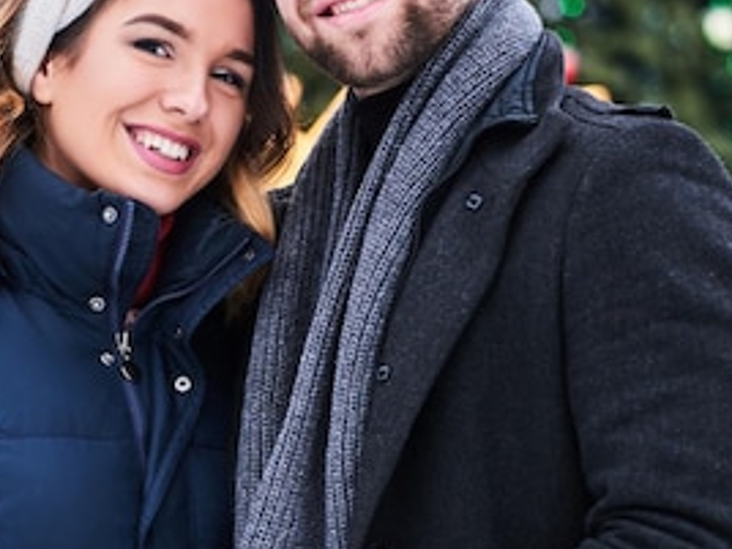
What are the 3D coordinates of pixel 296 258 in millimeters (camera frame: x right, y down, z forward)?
(-70, -16, 1763)

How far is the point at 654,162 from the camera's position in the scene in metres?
1.52

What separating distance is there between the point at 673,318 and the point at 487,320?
17cm

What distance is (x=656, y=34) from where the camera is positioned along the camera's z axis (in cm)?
439

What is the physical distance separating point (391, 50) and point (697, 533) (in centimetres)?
62

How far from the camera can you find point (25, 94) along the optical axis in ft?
6.06

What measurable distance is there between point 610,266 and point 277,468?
13.7 inches

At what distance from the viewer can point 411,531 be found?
1.51 metres

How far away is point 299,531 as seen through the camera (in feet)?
5.05

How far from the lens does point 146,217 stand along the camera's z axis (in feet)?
5.63

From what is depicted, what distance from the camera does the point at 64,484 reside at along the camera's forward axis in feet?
5.24

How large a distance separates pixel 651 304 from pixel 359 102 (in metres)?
0.50

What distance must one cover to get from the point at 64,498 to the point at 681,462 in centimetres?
57

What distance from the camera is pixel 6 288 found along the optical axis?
5.57 feet

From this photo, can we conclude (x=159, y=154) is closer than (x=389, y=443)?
No

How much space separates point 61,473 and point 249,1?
56 cm

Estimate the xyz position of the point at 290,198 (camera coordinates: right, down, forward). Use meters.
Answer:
(-0.08, -0.08, 1.96)

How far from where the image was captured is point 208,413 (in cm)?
174

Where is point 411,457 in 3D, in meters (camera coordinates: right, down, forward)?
(0.04, 0.16, 1.53)

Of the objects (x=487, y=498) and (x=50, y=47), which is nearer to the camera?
(x=487, y=498)

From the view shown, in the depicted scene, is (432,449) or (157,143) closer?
(432,449)
